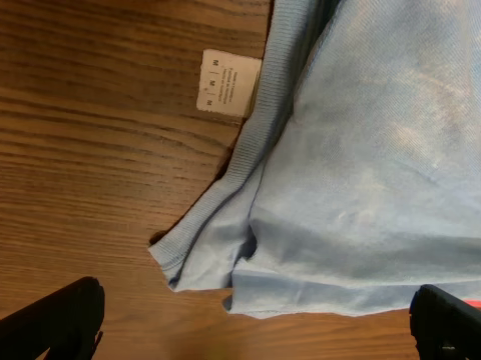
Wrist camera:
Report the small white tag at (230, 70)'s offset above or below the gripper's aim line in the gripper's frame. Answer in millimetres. 54 mm up.
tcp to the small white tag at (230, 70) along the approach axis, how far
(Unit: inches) Around 2.8 in.
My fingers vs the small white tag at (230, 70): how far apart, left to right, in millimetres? 11 mm to the left.
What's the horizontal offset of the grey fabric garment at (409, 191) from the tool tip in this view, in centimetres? 8.6 cm to the right.
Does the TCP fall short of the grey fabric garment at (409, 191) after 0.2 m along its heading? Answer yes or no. No.
